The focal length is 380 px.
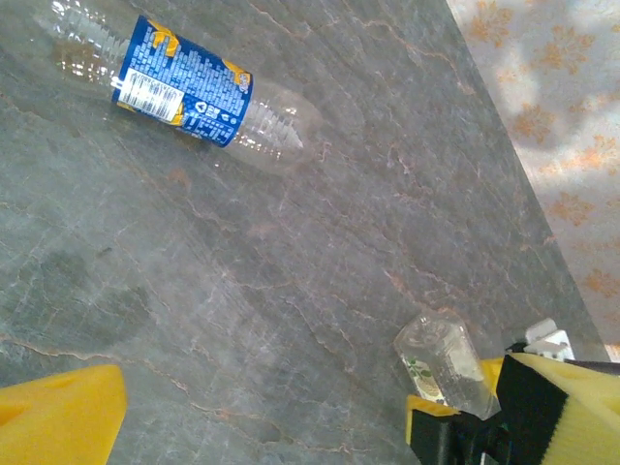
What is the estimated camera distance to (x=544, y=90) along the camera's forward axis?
0.479m

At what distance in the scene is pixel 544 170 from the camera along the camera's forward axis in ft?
1.768

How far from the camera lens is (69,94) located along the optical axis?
24.9 centimetres

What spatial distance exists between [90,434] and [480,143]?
1.730 ft

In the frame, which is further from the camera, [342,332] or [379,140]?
[379,140]

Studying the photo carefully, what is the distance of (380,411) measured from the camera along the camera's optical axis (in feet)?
1.214

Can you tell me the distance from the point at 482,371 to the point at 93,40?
0.413 metres

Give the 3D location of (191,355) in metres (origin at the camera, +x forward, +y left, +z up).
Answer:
(0.278, 0.083, -0.089)

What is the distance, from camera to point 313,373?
0.333 metres

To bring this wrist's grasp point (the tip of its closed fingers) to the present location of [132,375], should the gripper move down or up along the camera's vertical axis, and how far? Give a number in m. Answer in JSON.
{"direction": "down", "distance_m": 0.061}

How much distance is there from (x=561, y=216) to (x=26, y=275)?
649mm

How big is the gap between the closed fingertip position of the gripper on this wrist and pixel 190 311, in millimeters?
207

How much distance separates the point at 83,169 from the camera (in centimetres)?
25.0

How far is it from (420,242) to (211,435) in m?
0.280

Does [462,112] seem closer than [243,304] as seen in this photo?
No

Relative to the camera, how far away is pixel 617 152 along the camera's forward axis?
46.8 centimetres

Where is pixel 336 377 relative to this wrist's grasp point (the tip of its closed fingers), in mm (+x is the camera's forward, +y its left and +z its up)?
(252, -27, -96)

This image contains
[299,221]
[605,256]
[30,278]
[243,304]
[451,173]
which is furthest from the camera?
[605,256]

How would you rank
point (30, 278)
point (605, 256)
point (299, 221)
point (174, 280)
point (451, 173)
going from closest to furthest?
point (30, 278), point (174, 280), point (299, 221), point (451, 173), point (605, 256)

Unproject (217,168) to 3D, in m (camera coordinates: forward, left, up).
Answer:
(0.301, 0.069, 0.052)

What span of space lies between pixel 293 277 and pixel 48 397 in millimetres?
259

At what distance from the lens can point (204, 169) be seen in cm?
29.5

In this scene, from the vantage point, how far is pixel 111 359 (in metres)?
0.250

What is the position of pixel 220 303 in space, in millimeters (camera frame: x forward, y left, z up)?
(293, 65, -54)

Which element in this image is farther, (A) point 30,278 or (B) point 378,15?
(B) point 378,15

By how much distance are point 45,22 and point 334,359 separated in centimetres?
31.8

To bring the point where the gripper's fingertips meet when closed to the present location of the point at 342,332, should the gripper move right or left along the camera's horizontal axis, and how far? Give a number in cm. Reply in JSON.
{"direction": "right", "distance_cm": 3.3}
